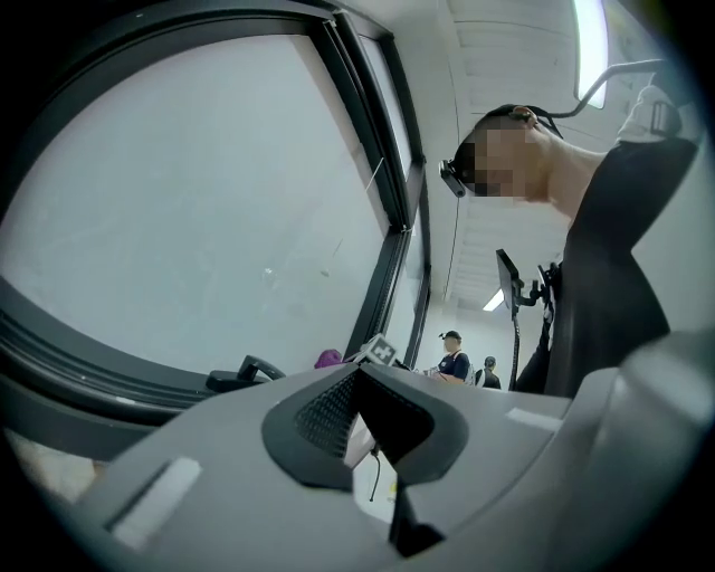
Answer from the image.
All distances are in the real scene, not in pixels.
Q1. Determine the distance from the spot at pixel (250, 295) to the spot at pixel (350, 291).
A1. Around 0.354 meters.

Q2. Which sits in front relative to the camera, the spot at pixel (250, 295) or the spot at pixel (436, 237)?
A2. The spot at pixel (250, 295), by the look of it.

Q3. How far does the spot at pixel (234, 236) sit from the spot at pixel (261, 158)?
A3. Roughly 0.150 meters.

